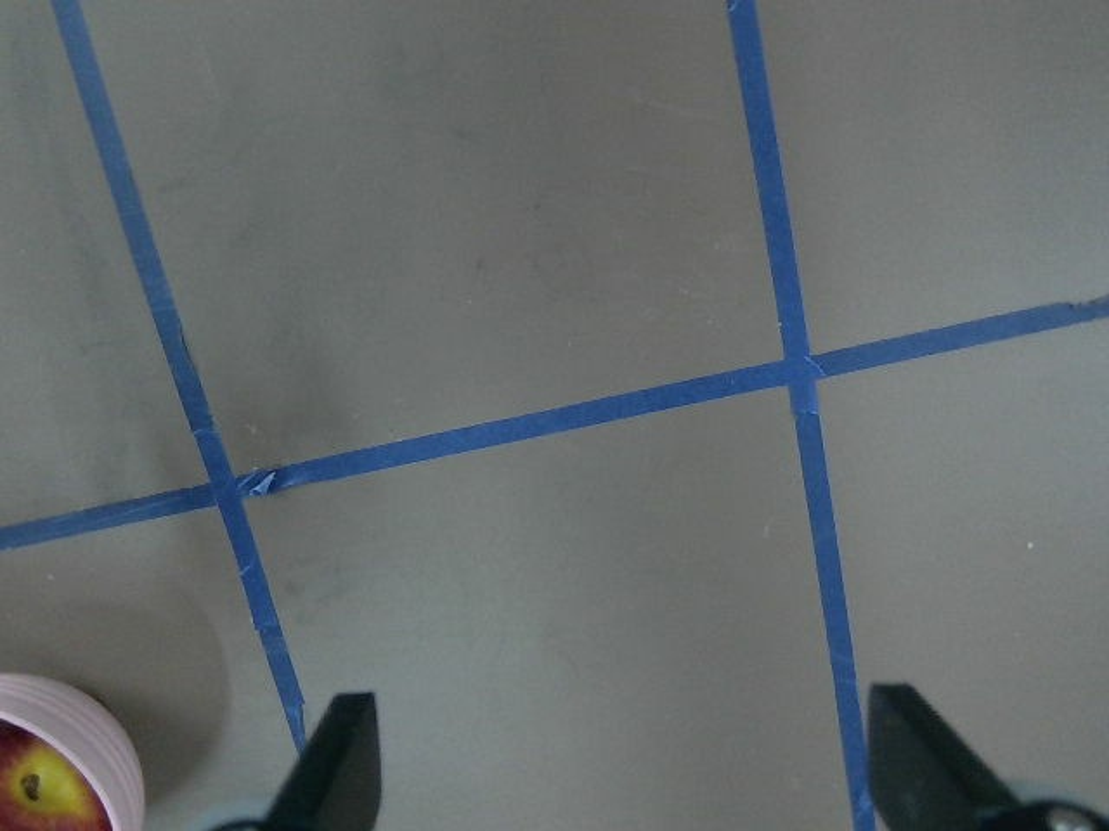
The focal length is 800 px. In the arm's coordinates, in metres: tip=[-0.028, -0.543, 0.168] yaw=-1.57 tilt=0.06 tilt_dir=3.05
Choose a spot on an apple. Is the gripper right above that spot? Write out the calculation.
Apple: at (47, 795)
Going straight down, the gripper lands at: (592, 490)
Gap right in the image ≈ -0.213 m
Gap up in the image ≈ -0.105 m
Image right, in the arm's axes = (cos(yaw), sin(yaw)) = (cos(-1.57), sin(-1.57)) = (0.001, -1.000)
Image up, in the arm's axes = (-sin(yaw), cos(yaw)) = (1.000, 0.001)
Move = gap right · image right + gap up · image up = -0.213 · (0.001, -1.000) + (-0.105) · (1.000, 0.001) = (-0.105, 0.213) m
Goal = tip + move = (-0.028, -0.543) + (-0.105, 0.213) = (-0.133, -0.330) m
Distance to move = √((-0.105)² + 0.213²) = 0.237 m
Lined up (within 0.02 m)? 0.237 ≥ 0.02, so no
